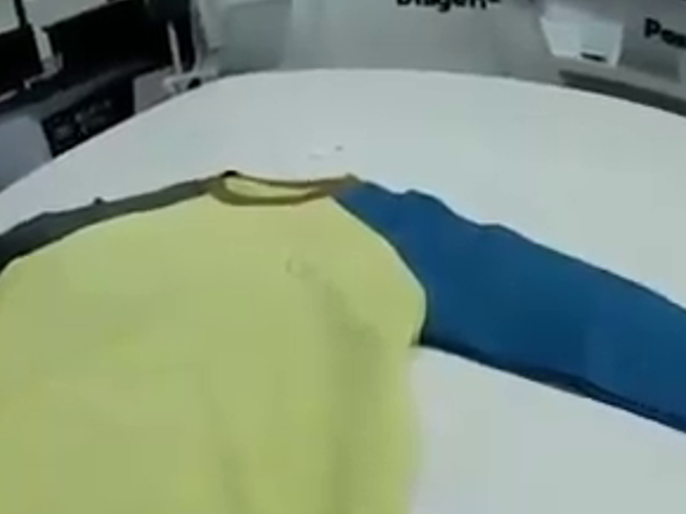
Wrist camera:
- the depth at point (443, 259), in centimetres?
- 31.7 centimetres.
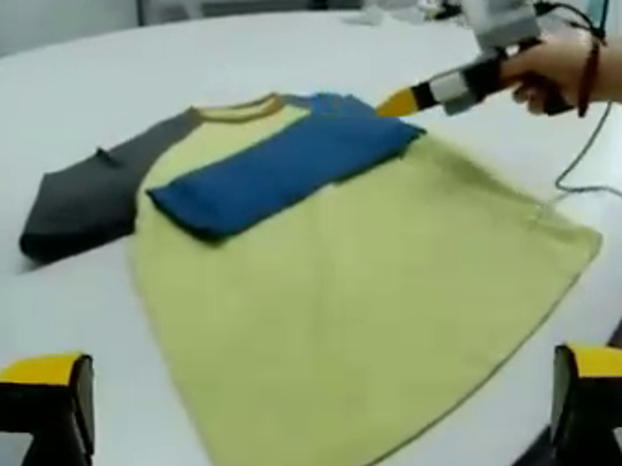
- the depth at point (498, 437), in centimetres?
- 18.0 centimetres.
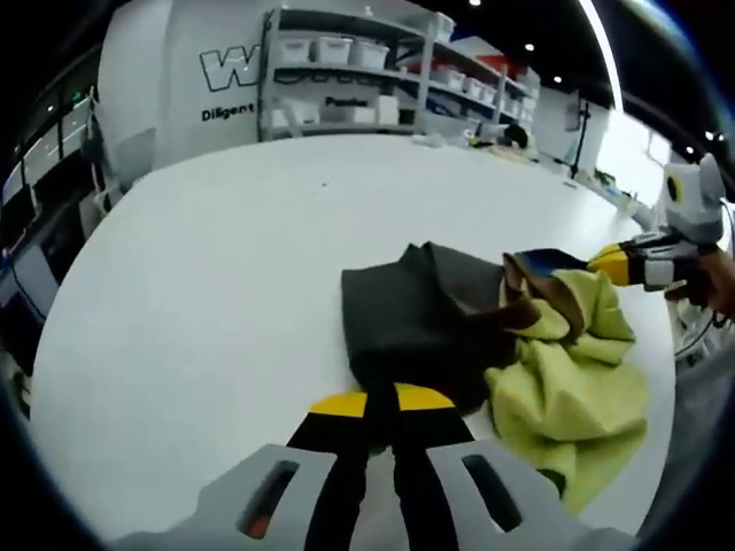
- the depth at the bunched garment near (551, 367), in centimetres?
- 9.6 centimetres.
